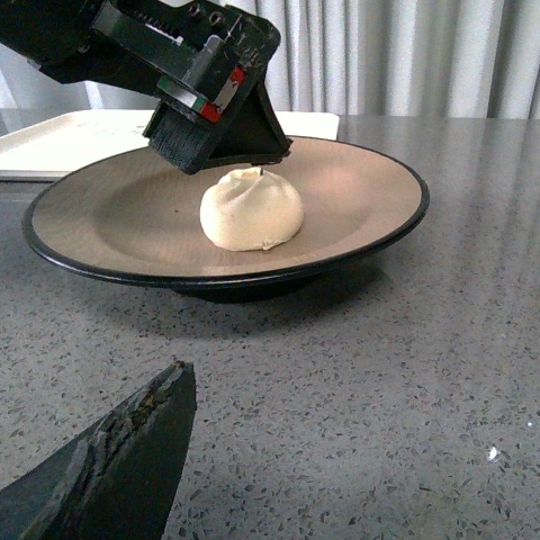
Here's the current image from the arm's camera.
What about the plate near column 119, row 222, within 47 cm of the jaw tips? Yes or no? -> Yes
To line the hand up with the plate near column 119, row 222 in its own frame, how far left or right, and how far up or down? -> Left: 13.6 cm, down: 3.7 cm
